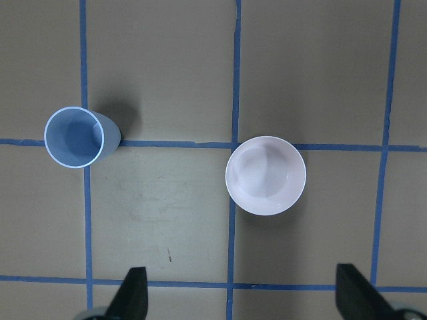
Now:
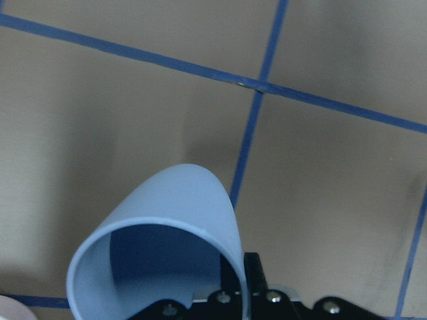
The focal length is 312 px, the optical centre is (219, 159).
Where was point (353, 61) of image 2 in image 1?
out of view
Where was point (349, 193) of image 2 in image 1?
out of view
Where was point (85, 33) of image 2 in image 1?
out of view
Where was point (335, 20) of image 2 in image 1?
out of view
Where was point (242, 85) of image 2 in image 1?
out of view
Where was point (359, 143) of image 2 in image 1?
out of view
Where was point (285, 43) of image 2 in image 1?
out of view
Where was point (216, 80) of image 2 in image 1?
out of view
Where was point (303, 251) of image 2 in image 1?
out of view
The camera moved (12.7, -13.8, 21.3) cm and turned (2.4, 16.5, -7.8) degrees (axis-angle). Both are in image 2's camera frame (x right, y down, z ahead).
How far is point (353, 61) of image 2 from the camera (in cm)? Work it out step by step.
In image 1: out of view, so can't triangulate
Depth by eye ~ 34.3 cm
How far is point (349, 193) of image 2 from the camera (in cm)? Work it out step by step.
In image 1: out of view, so can't triangulate
Depth by eye ~ 36.2 cm
